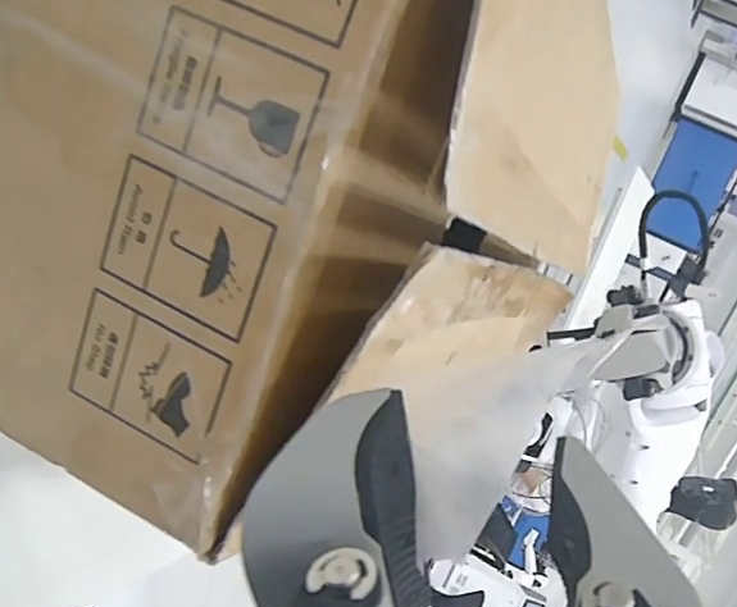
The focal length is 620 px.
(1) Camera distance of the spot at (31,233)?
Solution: Approximately 203mm.
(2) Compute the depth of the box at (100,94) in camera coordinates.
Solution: Roughly 191mm from the viewpoint.
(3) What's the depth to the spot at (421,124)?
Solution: Approximately 189mm.
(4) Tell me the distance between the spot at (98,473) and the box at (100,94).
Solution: Just about 106mm.
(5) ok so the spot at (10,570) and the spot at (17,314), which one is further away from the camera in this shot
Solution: The spot at (10,570) is the more distant one.
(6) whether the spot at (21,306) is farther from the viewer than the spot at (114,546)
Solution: No
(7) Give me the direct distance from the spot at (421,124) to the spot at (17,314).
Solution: Around 133mm, point to point.
